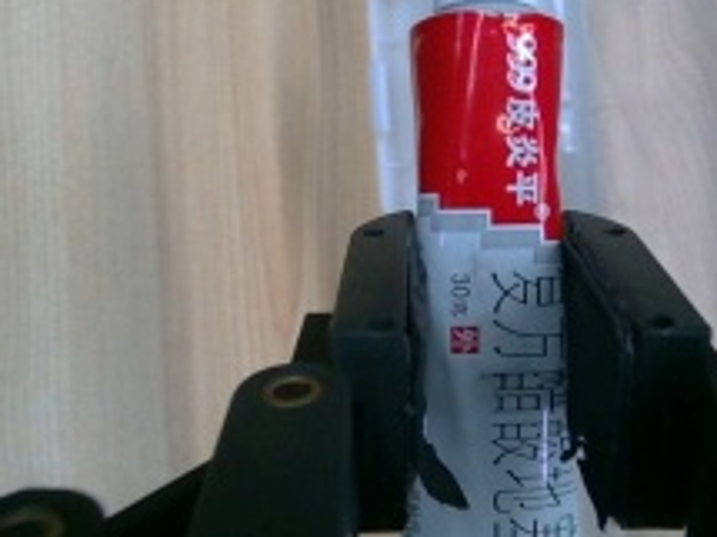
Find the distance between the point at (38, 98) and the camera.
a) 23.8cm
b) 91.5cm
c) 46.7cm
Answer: a
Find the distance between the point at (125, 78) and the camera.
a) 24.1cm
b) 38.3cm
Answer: a
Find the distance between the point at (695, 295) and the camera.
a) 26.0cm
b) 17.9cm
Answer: a
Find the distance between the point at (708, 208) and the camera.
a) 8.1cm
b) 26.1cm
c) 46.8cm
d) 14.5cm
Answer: b
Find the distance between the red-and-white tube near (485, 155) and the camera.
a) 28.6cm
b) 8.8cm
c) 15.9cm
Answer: b
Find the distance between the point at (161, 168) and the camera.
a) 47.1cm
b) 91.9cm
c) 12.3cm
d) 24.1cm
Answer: d
